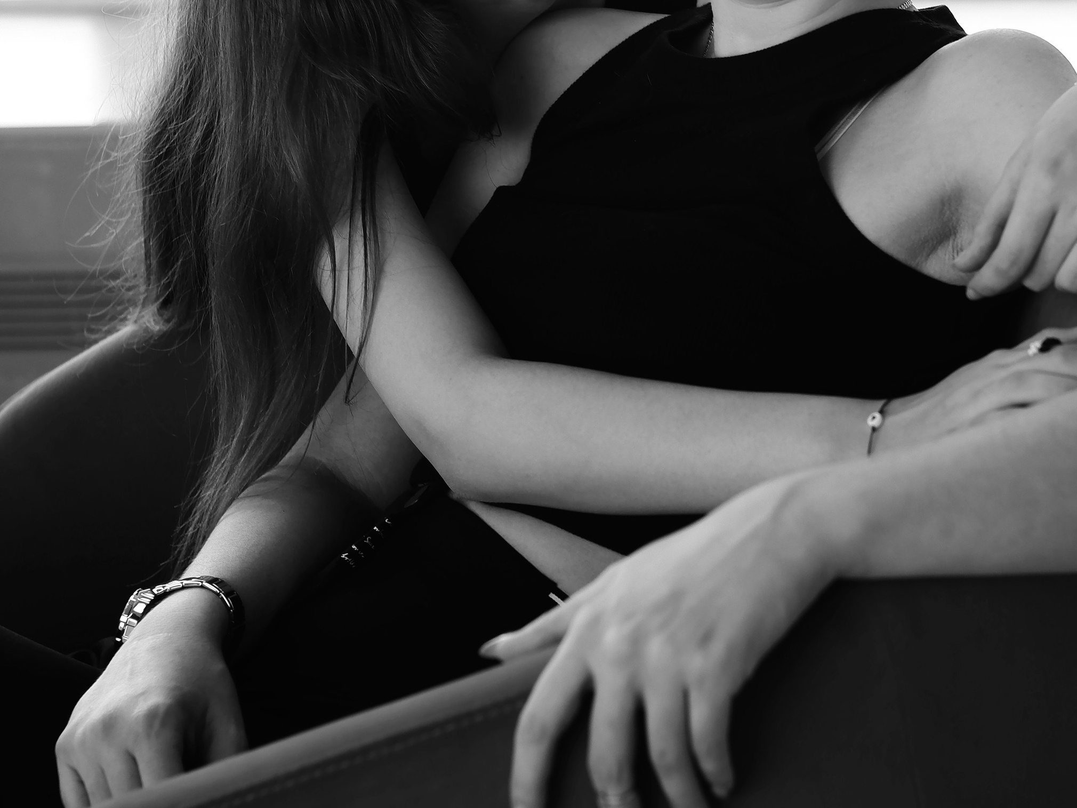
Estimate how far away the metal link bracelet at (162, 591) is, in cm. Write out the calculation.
Edge pixels: (121, 612), (245, 622)
True size ≈ 5.9 cm
Size in pixels = sqrt((245 - 121)^2 + (622 - 612)^2) = 124 px
Focal length ≈ 2840 px
Distance from the camera = focal length * true size / size in pixels = 2840 * 5.9 / 124 = 135.1 cm
